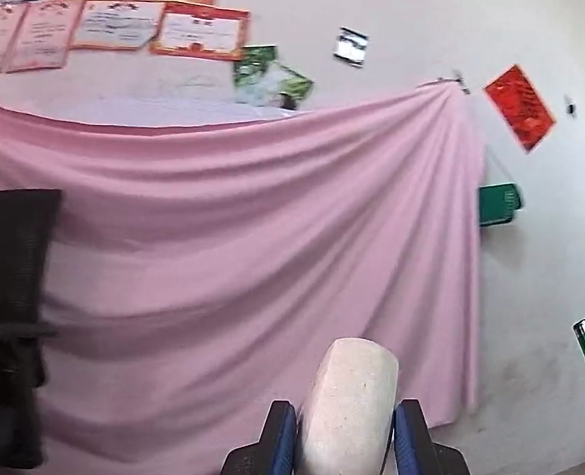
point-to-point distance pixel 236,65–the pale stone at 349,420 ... 1.208 m.
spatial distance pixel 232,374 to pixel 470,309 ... 0.735 m.
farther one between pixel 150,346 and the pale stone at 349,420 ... Pixel 150,346.
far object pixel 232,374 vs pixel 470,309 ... Pixel 470,309.
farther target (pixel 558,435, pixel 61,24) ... Pixel 558,435.
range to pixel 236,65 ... 1.158 m.
